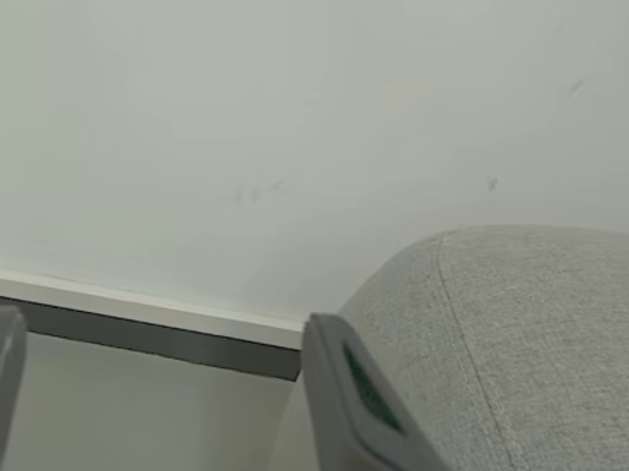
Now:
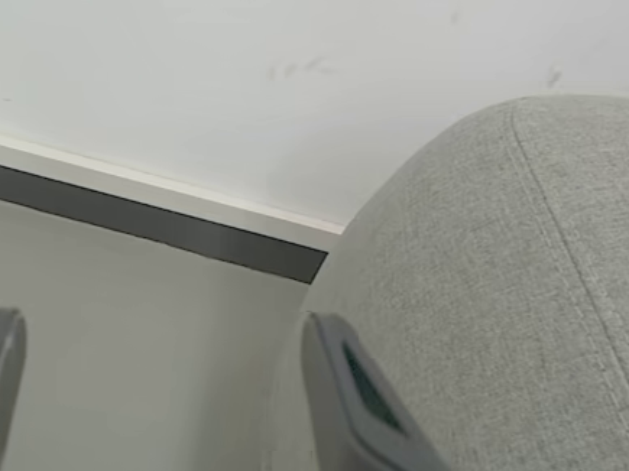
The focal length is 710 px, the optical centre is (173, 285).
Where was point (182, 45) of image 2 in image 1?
[154, 180]
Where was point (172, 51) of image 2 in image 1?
[145, 186]
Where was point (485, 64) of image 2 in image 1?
[425, 177]
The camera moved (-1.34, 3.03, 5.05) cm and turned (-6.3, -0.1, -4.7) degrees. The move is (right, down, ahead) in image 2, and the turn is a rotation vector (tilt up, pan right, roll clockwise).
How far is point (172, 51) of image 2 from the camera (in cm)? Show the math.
In image 1: (145, 186)
Lens distortion: small
Corrected for the turn = (145, 186) rotated by (6.3, 0.1, 4.7) degrees = (157, 103)
Disparity in y = 103 − 51 = 52 px
Pixels from centre = 103 − 285 = -182 px
Depth = (focal length × move down − pixels from centre × move ahead) ÷ disparity = (710 × 3.03 − (-182) × 5.05) ÷ 52 = (2151.3 − (-919.1)) ÷ 52 = 3070.4 ÷ 52 = 59.0 cm
